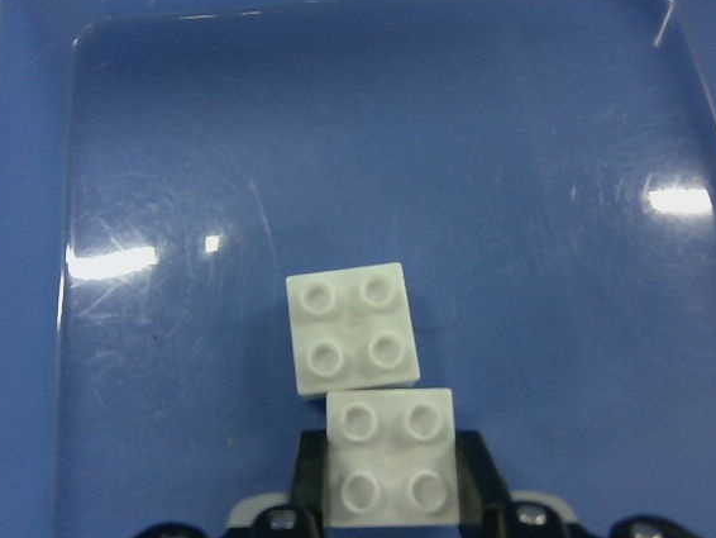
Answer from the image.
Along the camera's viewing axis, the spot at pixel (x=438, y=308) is 6.9 inches out.
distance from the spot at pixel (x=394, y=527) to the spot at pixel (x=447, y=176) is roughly 4.2 inches
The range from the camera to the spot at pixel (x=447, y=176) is 7.5 inches.
